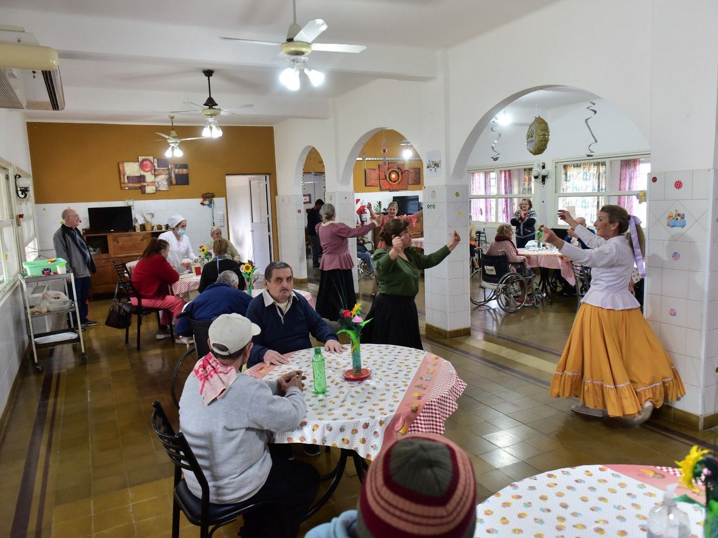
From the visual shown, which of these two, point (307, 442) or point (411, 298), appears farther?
point (411, 298)

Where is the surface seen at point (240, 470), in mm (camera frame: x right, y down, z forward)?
(-470, 795, 2109)

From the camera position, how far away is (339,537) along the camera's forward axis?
114cm

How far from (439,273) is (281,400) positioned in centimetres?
410

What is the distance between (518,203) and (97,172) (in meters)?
8.27

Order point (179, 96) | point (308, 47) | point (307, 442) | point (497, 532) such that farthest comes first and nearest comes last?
point (179, 96) > point (308, 47) > point (307, 442) > point (497, 532)

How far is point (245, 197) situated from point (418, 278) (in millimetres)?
8350

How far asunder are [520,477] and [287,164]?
8.42m

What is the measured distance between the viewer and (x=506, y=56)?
16.0 feet

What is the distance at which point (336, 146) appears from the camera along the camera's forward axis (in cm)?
842

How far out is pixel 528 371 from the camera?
4.92 meters

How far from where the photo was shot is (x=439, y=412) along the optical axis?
2478 mm

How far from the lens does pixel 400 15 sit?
14.6 ft

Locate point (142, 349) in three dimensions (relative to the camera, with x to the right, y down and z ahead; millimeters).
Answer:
(-2501, 927, 6186)

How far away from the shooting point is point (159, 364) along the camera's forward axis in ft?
18.4

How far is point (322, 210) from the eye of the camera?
21.4 ft

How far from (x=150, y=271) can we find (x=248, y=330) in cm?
414

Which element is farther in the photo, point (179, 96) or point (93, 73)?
point (179, 96)

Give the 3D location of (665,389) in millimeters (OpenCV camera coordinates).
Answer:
(2126, 836, 3671)

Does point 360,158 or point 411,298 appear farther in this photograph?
point 360,158

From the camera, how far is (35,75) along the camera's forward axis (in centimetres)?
385

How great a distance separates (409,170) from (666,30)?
31.4ft

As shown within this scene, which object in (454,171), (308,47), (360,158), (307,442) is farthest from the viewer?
(360,158)
